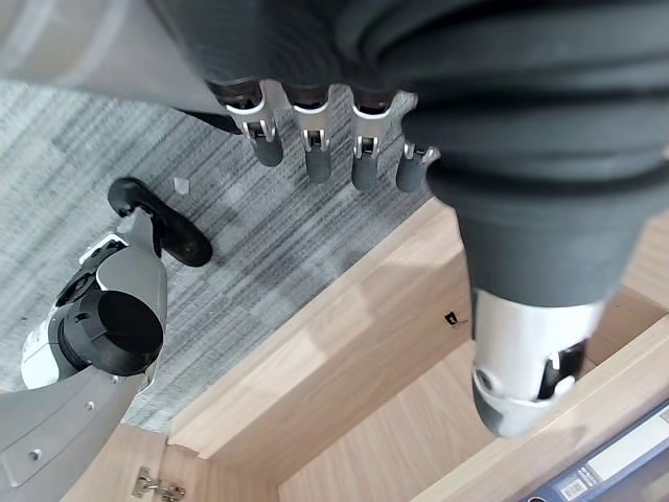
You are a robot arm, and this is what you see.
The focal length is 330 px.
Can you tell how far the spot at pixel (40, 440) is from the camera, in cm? 22.2cm.
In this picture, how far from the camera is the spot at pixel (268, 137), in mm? 153mm.
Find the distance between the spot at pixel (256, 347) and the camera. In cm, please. 73.0cm.
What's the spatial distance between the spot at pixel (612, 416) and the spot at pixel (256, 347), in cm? 61.4cm.
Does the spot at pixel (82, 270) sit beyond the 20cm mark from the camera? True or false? True.
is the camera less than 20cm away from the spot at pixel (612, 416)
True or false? False.
